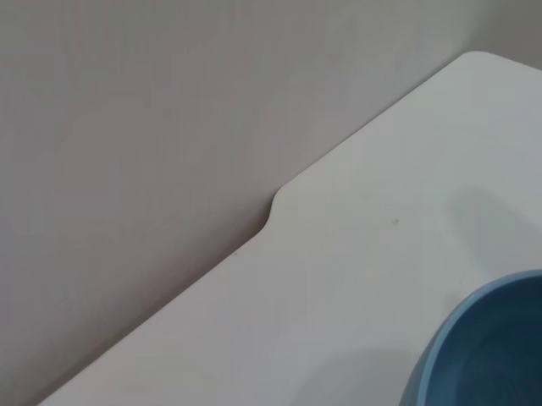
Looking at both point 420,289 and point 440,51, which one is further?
point 440,51

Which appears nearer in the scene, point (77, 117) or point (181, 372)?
point (77, 117)

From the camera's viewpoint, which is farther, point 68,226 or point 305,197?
point 305,197

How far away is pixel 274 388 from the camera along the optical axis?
33.0 centimetres

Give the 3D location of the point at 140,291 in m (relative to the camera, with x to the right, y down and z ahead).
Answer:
(-0.093, 0.064, 0.383)

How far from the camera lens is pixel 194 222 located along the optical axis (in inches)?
15.57

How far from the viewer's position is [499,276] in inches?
15.61

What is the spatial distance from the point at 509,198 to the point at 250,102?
9.93 inches

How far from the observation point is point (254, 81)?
0.37 metres

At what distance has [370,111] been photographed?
54.1 centimetres

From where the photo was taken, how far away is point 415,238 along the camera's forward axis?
0.43m

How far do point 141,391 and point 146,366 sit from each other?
17 millimetres

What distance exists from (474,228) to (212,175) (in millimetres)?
224

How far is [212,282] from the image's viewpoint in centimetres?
39.5

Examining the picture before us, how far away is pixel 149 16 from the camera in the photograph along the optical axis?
0.28 meters

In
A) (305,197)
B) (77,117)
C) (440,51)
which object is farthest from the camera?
(440,51)

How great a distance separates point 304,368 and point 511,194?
0.846 feet

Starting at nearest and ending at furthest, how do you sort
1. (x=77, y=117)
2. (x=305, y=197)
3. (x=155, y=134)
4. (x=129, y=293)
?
(x=77, y=117) → (x=155, y=134) → (x=129, y=293) → (x=305, y=197)

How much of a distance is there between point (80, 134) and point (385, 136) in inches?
13.35

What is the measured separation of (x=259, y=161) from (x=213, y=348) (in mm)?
155

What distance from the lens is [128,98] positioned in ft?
0.96

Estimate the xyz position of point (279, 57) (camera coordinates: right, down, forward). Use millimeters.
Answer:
(11, -109, 378)

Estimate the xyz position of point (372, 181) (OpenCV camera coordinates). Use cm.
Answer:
(9.9, -2.2, 48.0)
